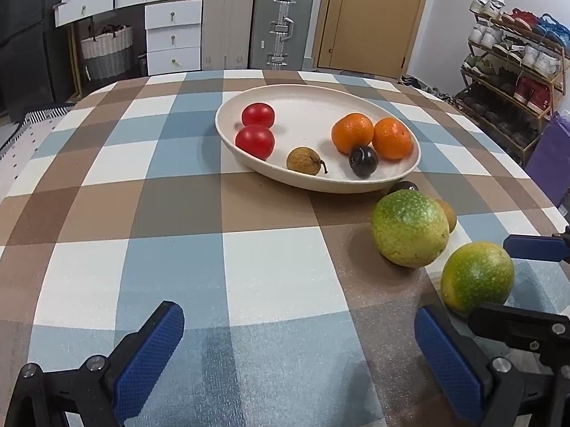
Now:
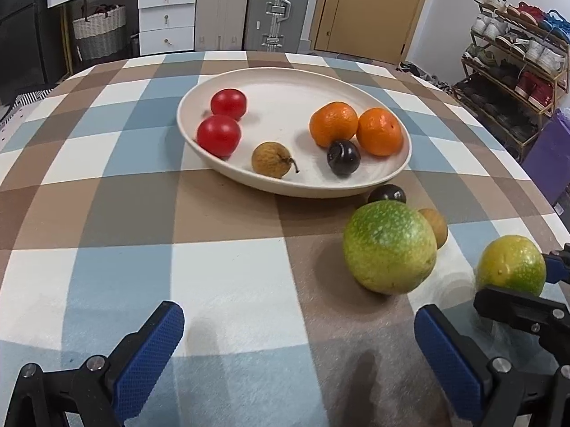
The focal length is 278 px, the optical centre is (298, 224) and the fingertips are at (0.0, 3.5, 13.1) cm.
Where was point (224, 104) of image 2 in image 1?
[255, 116]
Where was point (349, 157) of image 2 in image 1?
[368, 159]
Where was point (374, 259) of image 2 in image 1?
[400, 234]
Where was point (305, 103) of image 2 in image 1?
[324, 115]
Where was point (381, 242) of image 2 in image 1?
[404, 220]
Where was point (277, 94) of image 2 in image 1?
[299, 107]
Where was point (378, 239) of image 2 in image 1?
[402, 218]
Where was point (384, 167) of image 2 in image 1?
[398, 168]
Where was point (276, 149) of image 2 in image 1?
[308, 152]
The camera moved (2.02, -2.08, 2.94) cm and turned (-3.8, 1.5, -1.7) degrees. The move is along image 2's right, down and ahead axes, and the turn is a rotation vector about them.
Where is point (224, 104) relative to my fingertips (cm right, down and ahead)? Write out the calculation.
Same point in image 1: (255, 116)
Lens distortion: too large to triangulate
Estimated depth ≈ 23.5 cm
Right of the camera ≈ -6.8 cm
Down from the camera ≈ -11.2 cm
Offset = (right, down, depth) - fingertips = (-6.8, -11.2, 23.5) - (0.0, 3.5, 13.1) = (-6.8, -14.7, 10.4) cm
Is that point where the fingertips would close? no
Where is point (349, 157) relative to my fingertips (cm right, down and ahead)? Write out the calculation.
Same point in image 1: (368, 159)
Lens distortion: too large to triangulate
Estimated depth ≈ 21.3 cm
Right of the camera ≈ 4.0 cm
Down from the camera ≈ -5.3 cm
Offset = (right, down, depth) - fingertips = (4.0, -5.3, 21.3) - (0.0, 3.5, 13.1) = (4.0, -8.8, 8.2) cm
Is that point where the fingertips would close? no
